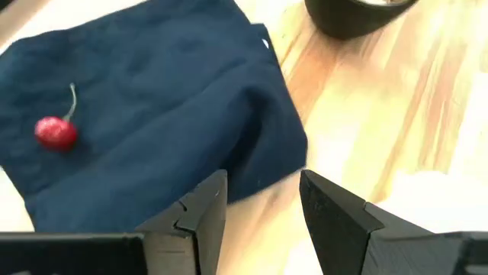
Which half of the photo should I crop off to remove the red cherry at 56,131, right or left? left
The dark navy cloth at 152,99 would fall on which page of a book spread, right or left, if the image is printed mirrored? right
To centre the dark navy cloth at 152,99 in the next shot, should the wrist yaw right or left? left
